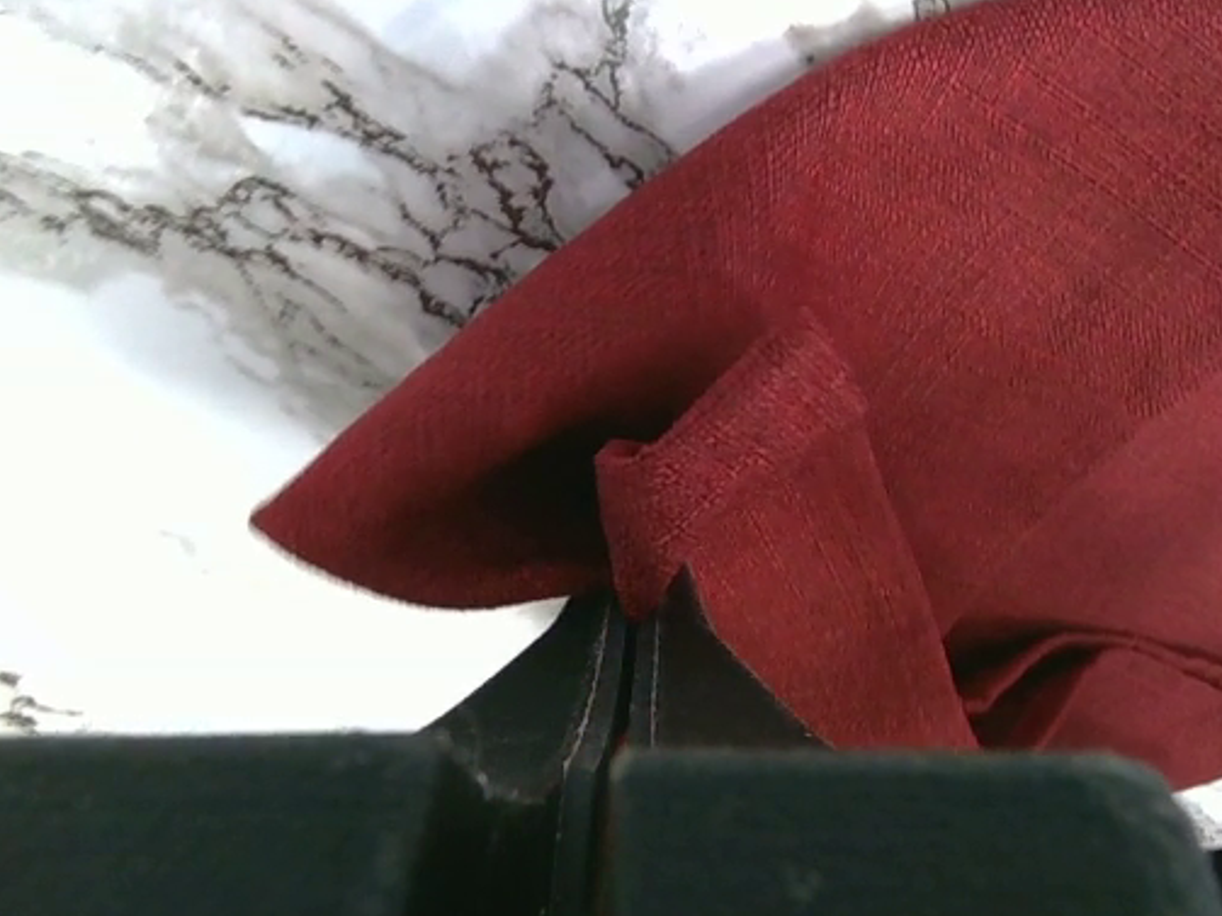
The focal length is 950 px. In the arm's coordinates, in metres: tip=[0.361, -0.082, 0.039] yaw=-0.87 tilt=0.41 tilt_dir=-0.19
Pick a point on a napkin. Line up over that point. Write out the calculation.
Napkin: at (1067, 300)
Going straight down, the gripper lands at: (610, 501)
Offset right in the picture ~ 0.080 m
Offset up in the picture ~ 0.029 m
Picture right, in the arm's axes = (cos(yaw), sin(yaw)) = (cos(-0.87), sin(-0.87)) = (0.645, -0.764)
Picture up, in the arm's axes = (-sin(yaw), cos(yaw)) = (0.764, 0.645)
Move = offset right * picture right + offset up * picture up = 0.080 * (0.645, -0.764) + 0.029 * (0.764, 0.645) = (0.074, -0.042) m
New position = tip + move = (0.361, -0.082) + (0.074, -0.042) = (0.435, -0.124) m
Length of the move = sqrt(0.074**2 + (-0.042)**2) = 0.085 m
Already lined up (within 0.02 m)? 0.085 >= 0.02, so no
